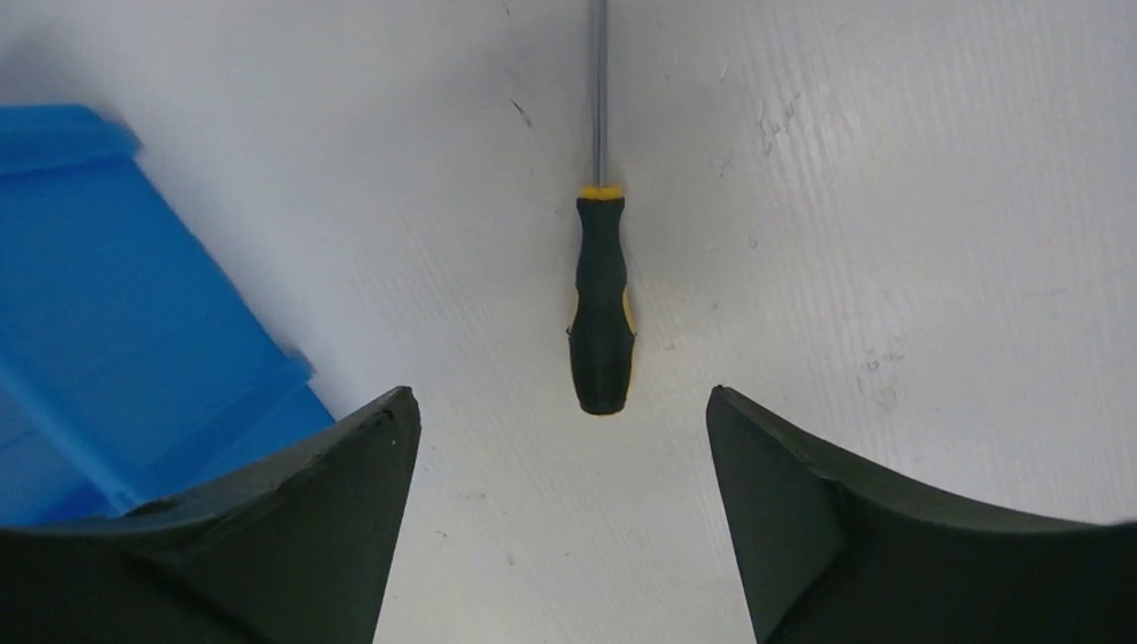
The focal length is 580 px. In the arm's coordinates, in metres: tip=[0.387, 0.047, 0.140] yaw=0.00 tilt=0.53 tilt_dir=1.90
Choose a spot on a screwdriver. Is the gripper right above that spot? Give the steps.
Screwdriver: pixel (601, 307)
Spot straight below the gripper: (613, 276)
Gap right in the picture ≈ -0.004 m
Gap up in the picture ≈ -0.013 m
Picture right, in the arm's axes = (cos(yaw), sin(yaw)) = (cos(0.00), sin(0.00)) = (1.000, 0.000)
Picture up, in the arm's axes = (-sin(yaw), cos(yaw)) = (0.000, 1.000)
Move = gap right · picture right + gap up · picture up = -0.004 · (1.000, 0.000) + (-0.013) · (0.000, 1.000) = (-0.004, -0.013) m
Goal = tip + move = (0.387, 0.047) + (-0.004, -0.013) = (0.383, 0.034) m
Length of the move = √((-0.004)² + (-0.013)²) = 0.014 m
Lined up (within 0.02 m)? 0.014 < 0.02, so yes
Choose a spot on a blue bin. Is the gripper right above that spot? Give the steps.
Blue bin: pixel (120, 307)
Spot straight below the gripper: (613, 276)
Gap right in the picture ≈ -0.202 m
Gap up in the picture ≈ -0.010 m
Picture right, in the arm's axes = (cos(yaw), sin(yaw)) = (cos(0.00), sin(0.00)) = (1.000, 0.000)
Picture up, in the arm's axes = (-sin(yaw), cos(yaw)) = (0.000, 1.000)
Move = gap right · picture right + gap up · picture up = -0.202 · (1.000, 0.000) + (-0.010) · (0.000, 1.000) = (-0.202, -0.010) m
Goal = tip + move = (0.387, 0.047) + (-0.202, -0.010) = (0.185, 0.037) m
Length of the move = √((-0.202)² + (-0.010)²) = 0.202 m
Lined up (within 0.02 m)? 0.202 ≥ 0.02, so no
